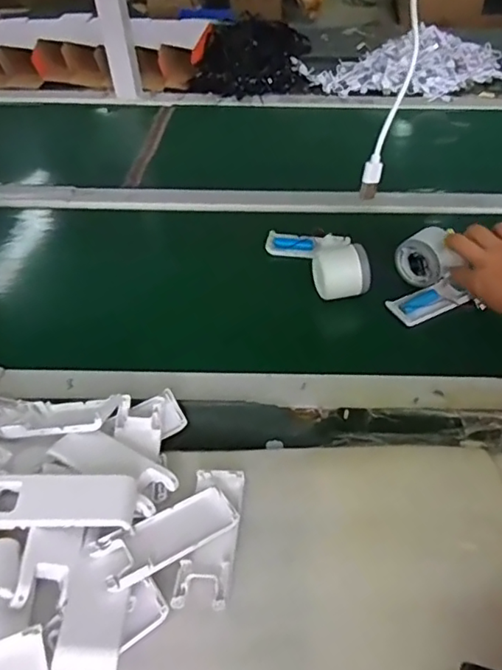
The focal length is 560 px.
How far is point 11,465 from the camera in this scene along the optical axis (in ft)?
1.579

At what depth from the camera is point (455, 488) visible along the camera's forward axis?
450 millimetres

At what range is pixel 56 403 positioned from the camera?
1.689 ft

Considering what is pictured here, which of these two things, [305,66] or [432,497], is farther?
[305,66]

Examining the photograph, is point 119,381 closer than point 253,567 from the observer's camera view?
No

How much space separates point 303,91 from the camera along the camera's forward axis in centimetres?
104.7

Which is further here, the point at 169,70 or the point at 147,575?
the point at 169,70

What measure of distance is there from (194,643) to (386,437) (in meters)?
0.222

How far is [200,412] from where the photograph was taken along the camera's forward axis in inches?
20.23

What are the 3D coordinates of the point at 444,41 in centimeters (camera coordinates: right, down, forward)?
(39.4, -59.8, 107.5)

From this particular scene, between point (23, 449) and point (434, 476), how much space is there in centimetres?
34.6

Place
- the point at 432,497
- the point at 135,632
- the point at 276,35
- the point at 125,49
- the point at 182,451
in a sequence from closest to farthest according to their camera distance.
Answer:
the point at 135,632 < the point at 432,497 < the point at 182,451 < the point at 125,49 < the point at 276,35

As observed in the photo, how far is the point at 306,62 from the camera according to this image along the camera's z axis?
3.680ft

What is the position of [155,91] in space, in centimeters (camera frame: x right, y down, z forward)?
(-17.8, -46.2, 105.0)

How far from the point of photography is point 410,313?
0.595 meters

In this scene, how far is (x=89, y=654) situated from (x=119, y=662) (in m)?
0.022

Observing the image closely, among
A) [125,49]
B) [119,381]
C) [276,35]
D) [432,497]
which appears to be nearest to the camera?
[432,497]

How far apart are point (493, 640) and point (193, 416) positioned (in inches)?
11.33

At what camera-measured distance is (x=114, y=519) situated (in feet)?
1.357

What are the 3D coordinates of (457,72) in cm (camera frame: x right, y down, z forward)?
(40.5, -51.4, 103.4)

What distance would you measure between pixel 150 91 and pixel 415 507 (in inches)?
36.06

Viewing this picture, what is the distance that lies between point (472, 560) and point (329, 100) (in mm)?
856

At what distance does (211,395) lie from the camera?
55.3 centimetres
